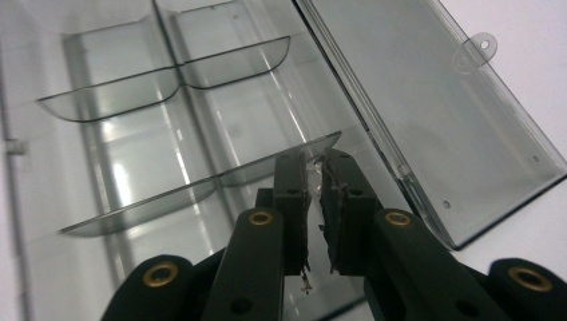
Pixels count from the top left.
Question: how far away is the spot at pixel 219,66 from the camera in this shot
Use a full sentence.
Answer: The camera sees the spot at pixel 219,66 at a depth of 161 mm.

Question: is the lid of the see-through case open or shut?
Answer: open

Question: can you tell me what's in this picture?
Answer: a black robot gripper is reaching over a clear plastic box split into compartments, on a white surface.

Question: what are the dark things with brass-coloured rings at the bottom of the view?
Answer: gripper fingers

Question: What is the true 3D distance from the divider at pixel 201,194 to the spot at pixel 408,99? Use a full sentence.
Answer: From the divider at pixel 201,194 to the spot at pixel 408,99 it is 132 mm.

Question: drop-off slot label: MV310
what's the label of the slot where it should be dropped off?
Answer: MV310

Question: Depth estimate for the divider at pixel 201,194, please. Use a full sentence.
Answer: Relative to the camera, the divider at pixel 201,194 sits at a depth of 131 mm.

